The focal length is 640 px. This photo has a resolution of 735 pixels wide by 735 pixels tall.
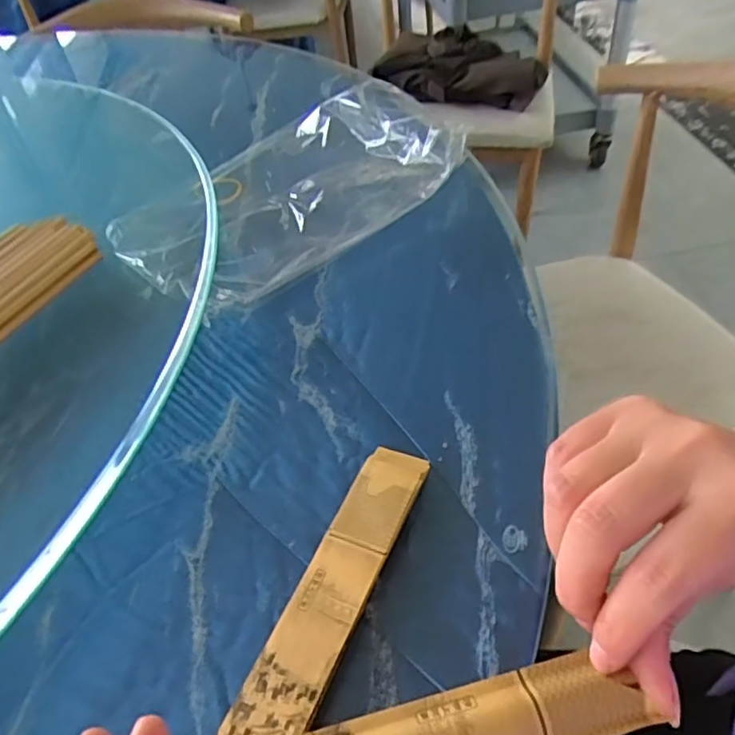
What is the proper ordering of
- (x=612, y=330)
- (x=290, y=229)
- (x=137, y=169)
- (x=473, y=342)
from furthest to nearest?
(x=612, y=330)
(x=137, y=169)
(x=290, y=229)
(x=473, y=342)

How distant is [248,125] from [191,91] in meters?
0.12

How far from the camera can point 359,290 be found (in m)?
0.46

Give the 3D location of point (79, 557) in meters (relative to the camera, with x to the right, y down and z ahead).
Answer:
(-0.152, 0.100, 0.336)

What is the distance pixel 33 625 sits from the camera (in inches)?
12.34

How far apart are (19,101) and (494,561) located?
78.1 centimetres

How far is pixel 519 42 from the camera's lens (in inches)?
95.39

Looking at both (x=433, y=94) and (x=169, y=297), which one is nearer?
(x=169, y=297)

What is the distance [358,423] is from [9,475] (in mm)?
191

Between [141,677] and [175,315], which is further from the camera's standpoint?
[175,315]

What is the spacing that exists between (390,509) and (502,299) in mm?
191

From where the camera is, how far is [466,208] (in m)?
0.52

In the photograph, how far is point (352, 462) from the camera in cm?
35.8

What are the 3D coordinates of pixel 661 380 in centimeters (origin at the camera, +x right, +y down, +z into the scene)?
(37.0, 1.7, 79.9)

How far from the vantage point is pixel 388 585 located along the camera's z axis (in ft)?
1.02

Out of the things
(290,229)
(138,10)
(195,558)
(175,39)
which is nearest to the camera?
(195,558)

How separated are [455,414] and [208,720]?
0.20 metres

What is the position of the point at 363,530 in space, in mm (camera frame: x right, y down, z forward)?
(-2, 80, 313)

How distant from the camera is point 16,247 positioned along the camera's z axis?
0.47m

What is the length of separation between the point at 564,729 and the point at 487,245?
347mm

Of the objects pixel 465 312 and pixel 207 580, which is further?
pixel 465 312

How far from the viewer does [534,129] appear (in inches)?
49.76

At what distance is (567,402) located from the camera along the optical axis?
0.79 m
